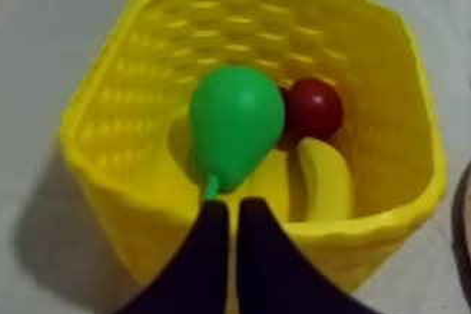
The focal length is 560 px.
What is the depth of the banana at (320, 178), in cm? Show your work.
Actual size ≈ 3.0 cm
Opposite edges: (304, 180), (350, 177)
Size in pixels = √((350 - 304)² + (180 - 177)²) = 46 px
Depth = focal length · actual size / size in pixels = 560 · 3.0 / 46 = 36.5 cm
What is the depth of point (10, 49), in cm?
50.0
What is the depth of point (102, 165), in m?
0.31
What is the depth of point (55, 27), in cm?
53.0
